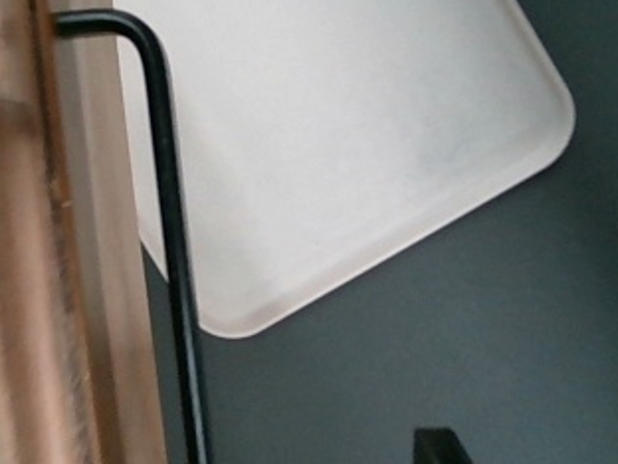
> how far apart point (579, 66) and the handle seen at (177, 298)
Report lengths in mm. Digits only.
351
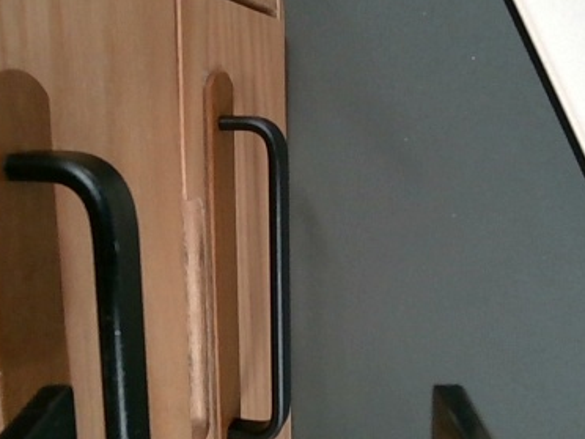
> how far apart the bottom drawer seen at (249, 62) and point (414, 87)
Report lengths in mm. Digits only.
117
